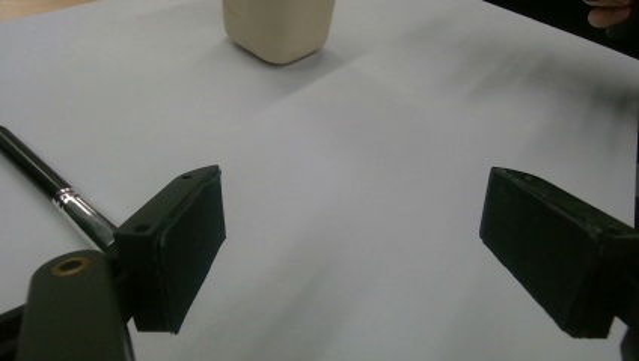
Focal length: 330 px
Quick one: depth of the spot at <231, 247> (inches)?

Around 7.0 in

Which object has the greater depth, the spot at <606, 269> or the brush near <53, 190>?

The brush near <53, 190>

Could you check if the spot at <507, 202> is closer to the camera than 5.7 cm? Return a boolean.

False

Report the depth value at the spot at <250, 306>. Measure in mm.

Around 161 mm

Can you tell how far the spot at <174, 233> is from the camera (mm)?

Around 70 mm

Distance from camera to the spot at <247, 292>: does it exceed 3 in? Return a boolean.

True

